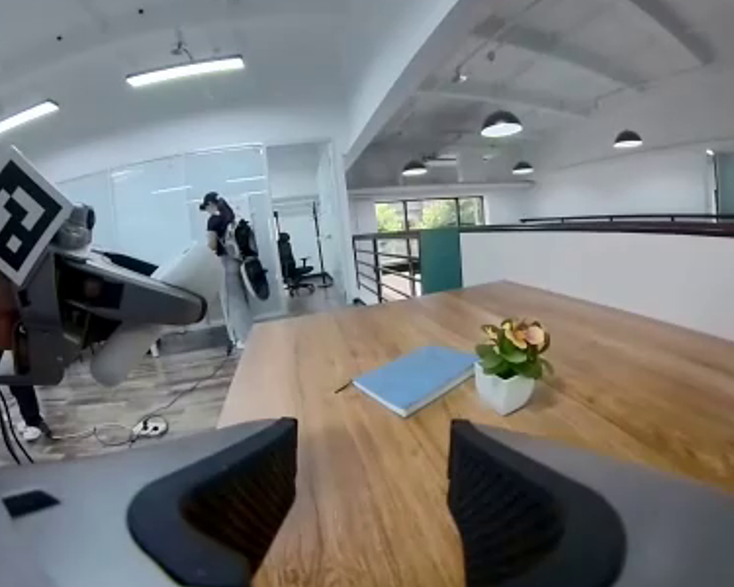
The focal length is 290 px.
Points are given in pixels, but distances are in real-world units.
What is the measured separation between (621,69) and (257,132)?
593.2cm

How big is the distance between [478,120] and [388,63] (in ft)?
14.042

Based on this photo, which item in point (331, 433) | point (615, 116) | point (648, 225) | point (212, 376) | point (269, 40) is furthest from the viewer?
point (615, 116)

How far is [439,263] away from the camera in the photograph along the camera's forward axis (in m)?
1.836

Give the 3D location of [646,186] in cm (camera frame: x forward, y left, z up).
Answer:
(397.8, -522.2, 194.1)

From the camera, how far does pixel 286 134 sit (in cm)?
366.2

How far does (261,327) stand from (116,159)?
4.281m

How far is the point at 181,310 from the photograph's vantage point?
0.203 metres

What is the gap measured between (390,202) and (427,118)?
187.4 centimetres

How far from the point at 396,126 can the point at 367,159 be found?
903 millimetres

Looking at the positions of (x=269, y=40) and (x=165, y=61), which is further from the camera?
(x=269, y=40)

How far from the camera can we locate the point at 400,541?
0.237 m

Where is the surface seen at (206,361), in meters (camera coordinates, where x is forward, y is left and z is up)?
(2.812, 1.648, -0.704)

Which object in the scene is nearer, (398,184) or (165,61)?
(165,61)

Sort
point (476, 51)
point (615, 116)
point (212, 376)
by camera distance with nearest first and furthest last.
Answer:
point (212, 376) → point (476, 51) → point (615, 116)

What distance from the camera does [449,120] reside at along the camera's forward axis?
5.313 metres

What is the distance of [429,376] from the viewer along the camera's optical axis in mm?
510

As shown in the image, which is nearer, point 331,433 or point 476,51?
point 331,433

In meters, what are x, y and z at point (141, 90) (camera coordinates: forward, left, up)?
(2.950, 3.111, 2.706)

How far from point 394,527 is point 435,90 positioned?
17.589 ft

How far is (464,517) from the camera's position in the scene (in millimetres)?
80

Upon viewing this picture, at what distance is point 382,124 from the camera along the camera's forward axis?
2.908 meters

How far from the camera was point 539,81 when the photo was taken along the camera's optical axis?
12.630ft
